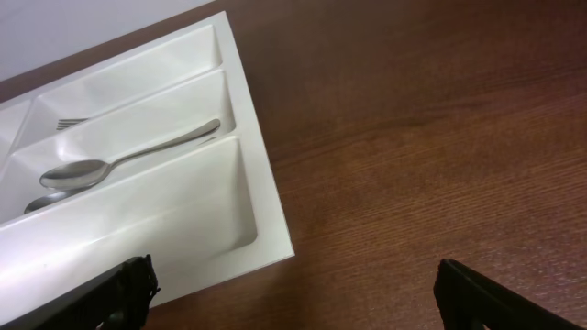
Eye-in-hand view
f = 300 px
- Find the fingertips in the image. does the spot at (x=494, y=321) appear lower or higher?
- The spot at (x=494, y=321) is lower in the image.
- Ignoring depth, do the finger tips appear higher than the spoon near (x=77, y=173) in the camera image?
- No.
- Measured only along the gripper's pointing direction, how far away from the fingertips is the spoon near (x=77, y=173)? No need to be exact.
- Looks like 204mm.
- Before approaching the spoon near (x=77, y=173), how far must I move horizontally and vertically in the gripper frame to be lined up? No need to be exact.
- Shift 225mm to the left and 67mm down.
